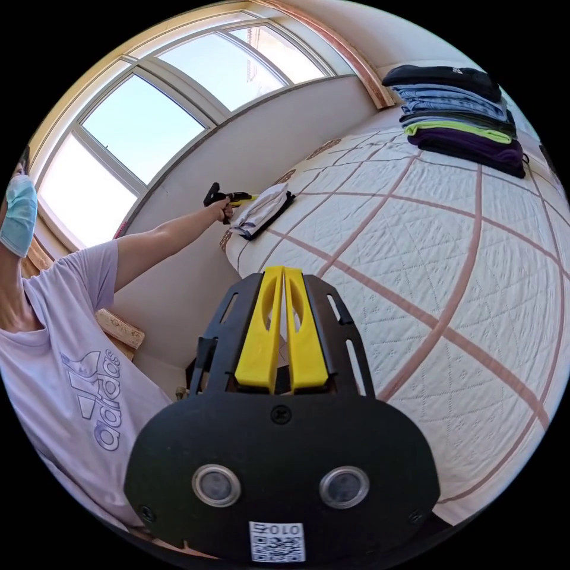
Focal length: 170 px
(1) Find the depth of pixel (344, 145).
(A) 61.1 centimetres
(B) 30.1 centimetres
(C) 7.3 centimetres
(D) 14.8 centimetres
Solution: (A)
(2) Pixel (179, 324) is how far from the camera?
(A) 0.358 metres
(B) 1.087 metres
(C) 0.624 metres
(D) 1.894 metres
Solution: (B)
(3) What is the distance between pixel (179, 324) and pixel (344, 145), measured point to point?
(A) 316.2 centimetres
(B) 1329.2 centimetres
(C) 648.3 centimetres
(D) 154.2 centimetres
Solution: (D)
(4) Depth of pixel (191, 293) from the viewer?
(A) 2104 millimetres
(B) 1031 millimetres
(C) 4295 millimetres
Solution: (B)
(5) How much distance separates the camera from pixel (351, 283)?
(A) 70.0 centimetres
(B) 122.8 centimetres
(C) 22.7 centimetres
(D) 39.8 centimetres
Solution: (C)
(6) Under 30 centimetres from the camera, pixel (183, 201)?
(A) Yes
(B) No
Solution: (B)
